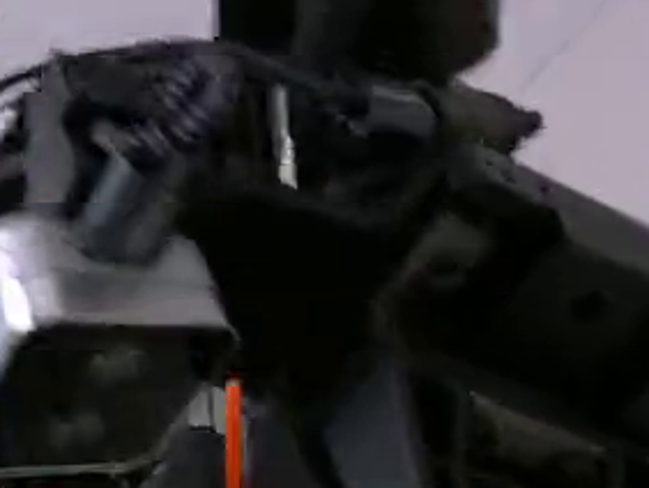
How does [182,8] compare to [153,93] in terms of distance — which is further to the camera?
[182,8]

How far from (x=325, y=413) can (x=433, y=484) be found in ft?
0.085

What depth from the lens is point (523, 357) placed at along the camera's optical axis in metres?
0.173

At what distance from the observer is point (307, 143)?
0.200 m

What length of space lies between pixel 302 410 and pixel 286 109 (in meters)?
0.067

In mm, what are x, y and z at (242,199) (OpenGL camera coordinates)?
(-15, 8, -166)

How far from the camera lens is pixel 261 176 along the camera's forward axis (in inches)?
6.79

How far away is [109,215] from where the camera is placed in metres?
0.145

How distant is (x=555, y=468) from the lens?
16.8cm

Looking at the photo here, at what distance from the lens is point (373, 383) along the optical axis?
15.6cm

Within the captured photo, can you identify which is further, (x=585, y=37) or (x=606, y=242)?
(x=585, y=37)

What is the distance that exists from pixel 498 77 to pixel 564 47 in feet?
0.227

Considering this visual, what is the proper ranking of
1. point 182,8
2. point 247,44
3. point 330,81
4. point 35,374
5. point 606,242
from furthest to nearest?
point 182,8 > point 247,44 > point 330,81 > point 606,242 > point 35,374

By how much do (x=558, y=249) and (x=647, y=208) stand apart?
53.8 cm

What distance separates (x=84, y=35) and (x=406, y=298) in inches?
28.06

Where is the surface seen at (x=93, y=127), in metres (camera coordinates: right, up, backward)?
(-0.041, 0.020, -0.155)

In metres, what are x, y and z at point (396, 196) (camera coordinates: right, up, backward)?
(0.013, 0.009, -0.173)

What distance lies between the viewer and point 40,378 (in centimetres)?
14.5

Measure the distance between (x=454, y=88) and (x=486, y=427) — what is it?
0.089 metres

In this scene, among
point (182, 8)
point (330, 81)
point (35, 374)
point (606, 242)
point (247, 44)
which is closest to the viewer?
point (35, 374)

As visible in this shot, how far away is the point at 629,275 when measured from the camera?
6.45 inches

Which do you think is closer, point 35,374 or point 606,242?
point 35,374

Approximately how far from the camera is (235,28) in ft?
0.715
